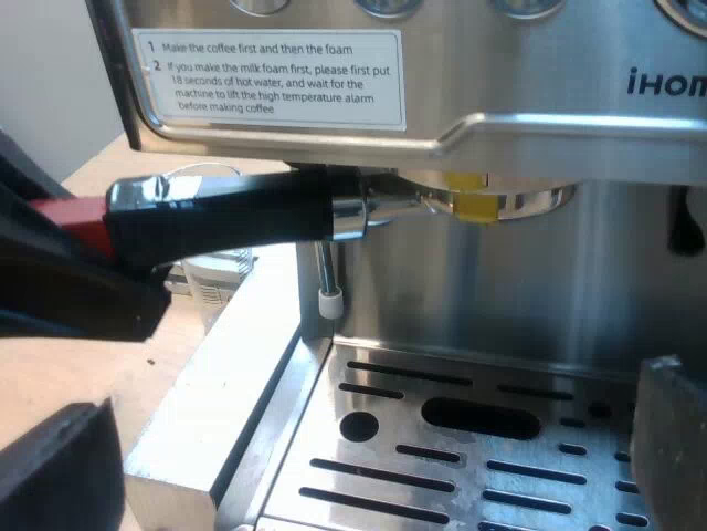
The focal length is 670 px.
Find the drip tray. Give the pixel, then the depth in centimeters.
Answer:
(464,465), 30.0 centimeters

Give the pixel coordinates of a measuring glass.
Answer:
[215,274]

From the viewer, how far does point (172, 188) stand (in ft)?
0.749

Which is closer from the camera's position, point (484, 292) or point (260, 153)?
point (260, 153)

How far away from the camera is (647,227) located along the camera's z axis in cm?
28.8

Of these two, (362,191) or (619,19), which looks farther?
(362,191)

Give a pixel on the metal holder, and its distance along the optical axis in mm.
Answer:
(485, 201), 217 mm

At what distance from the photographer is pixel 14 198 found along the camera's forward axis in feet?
0.664

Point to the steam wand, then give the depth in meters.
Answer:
[327,277], 0.343 meters

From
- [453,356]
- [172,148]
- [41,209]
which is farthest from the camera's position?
[453,356]

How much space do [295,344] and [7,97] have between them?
109.6cm

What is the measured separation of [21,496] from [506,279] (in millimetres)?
272

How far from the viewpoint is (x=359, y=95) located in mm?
169

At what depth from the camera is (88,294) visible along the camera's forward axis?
21.5 cm

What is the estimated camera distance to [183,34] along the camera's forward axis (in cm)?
17.0

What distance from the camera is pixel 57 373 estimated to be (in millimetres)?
446

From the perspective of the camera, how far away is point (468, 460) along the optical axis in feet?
0.993

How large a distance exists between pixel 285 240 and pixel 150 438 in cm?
15.2

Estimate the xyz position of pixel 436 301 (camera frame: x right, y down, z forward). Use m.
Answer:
(0.037, 0.012, 0.345)

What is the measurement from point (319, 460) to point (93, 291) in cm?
14.0

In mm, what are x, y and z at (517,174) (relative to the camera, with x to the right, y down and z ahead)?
(39, -26, 173)
